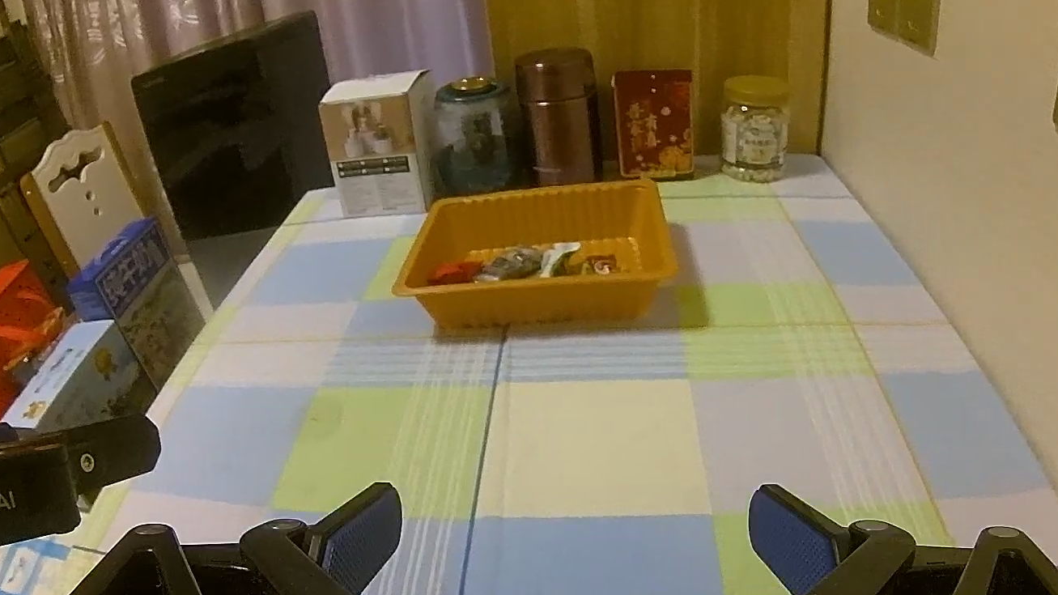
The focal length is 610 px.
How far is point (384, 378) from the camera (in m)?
0.566
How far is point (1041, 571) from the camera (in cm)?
6.6
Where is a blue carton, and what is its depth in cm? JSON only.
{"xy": [133, 285], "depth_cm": 89.8}
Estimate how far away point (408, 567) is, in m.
0.402
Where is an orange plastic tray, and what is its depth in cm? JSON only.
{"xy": [619, 218], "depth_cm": 71.8}
